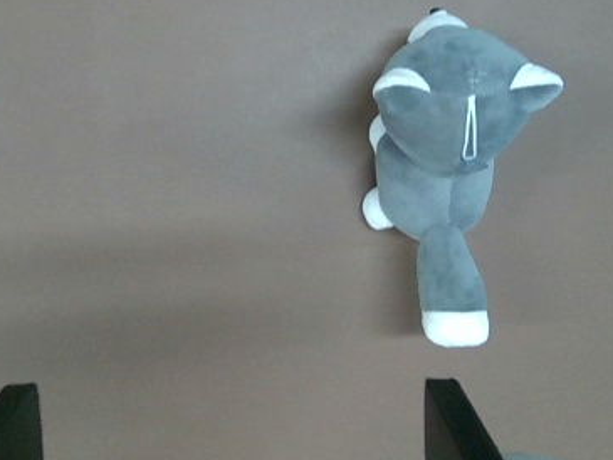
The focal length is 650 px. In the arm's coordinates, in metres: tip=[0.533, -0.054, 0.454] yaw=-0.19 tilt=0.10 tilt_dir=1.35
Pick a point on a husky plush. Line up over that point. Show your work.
Husky plush: pixel (452, 160)
Spot straight below the gripper: (259, 208)
Gap right in the picture ≈ 0.149 m
Gap up in the picture ≈ 0.047 m
Picture right, in the arm's axes = (cos(yaw), sin(yaw)) = (cos(-0.19), sin(-0.19)) = (0.982, -0.189)
Picture up, in the arm's axes = (-sin(yaw), cos(yaw)) = (0.189, 0.982)
Move = gap right × picture right + gap up × picture up = 0.149 × (0.982, -0.189) + 0.047 × (0.189, 0.982) = (0.155, 0.018) m
New position = tip + move = (0.533, -0.054) + (0.155, 0.018) = (0.688, -0.036) m
Length of the move = √(0.155² + 0.018²) = 0.156 m
Lined up before moving (within 0.02 m)? 0.156 ≥ 0.02, so no
